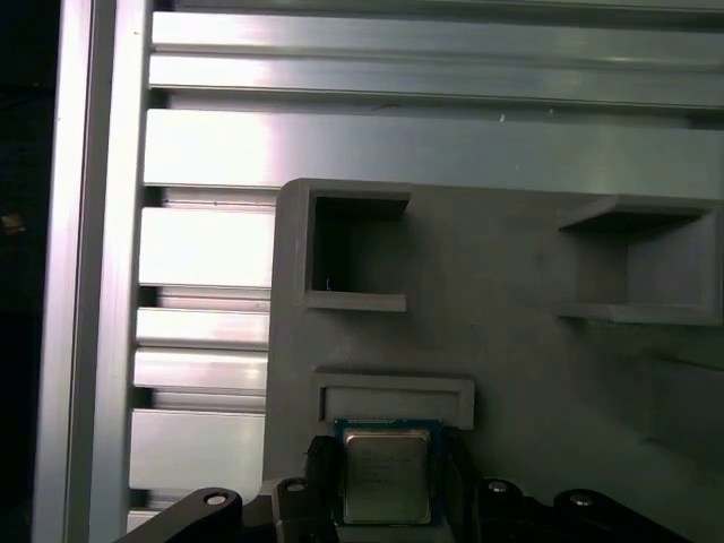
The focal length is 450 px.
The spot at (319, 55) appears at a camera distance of 18.0 cm.
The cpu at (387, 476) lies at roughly 14.6 cm from the camera.
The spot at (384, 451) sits 14.6 cm from the camera.
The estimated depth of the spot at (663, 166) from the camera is 17.7 cm.
